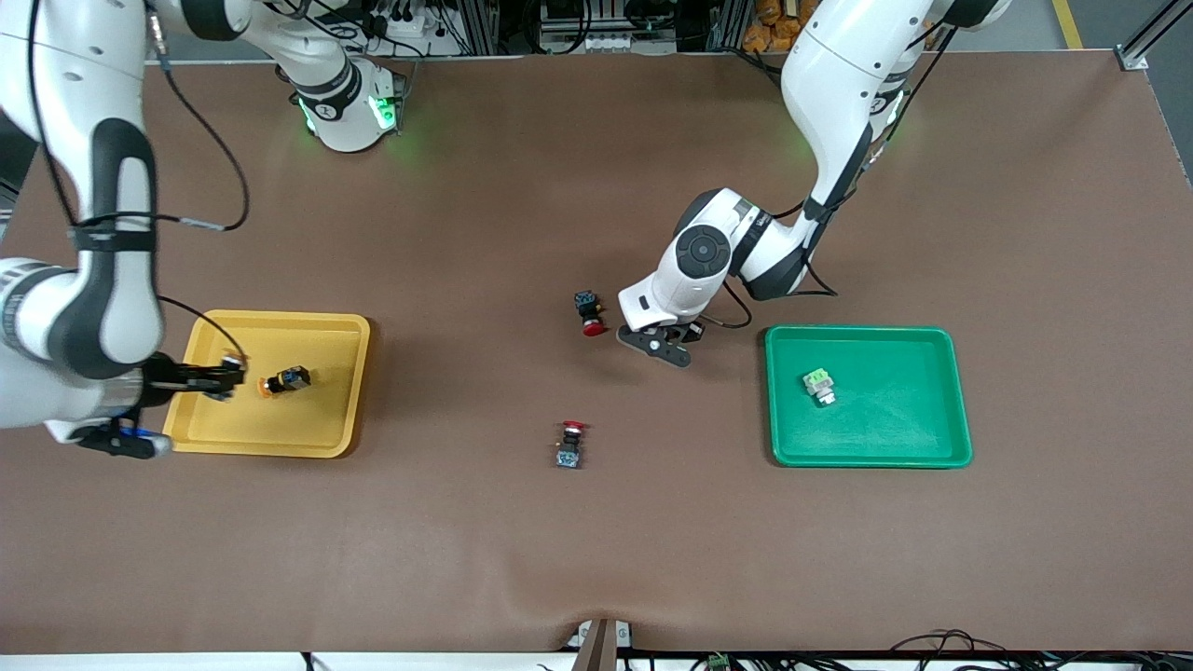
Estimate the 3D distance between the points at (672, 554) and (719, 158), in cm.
78.4
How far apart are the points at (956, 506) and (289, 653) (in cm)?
110.7
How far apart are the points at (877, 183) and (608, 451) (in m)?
0.771
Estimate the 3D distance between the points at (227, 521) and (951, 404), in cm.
126.1
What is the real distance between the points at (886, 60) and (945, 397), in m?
0.658
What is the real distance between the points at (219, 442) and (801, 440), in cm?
101.6
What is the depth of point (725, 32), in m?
2.098
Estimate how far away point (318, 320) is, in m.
1.129
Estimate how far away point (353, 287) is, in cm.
117.6
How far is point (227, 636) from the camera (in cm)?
96.3
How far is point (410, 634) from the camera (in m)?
0.961
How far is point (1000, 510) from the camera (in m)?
1.013
